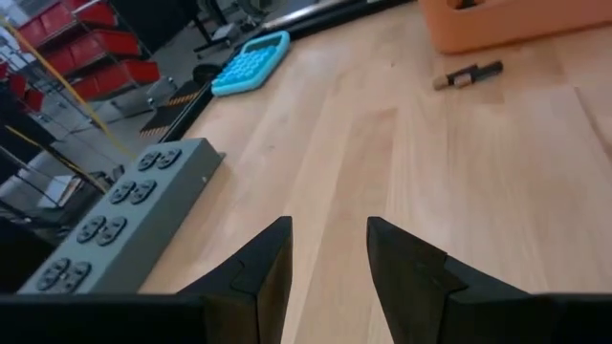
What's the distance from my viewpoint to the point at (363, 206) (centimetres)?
25.1
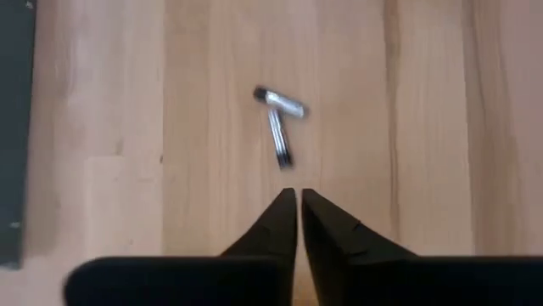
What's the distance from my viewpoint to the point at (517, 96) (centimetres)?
16.8
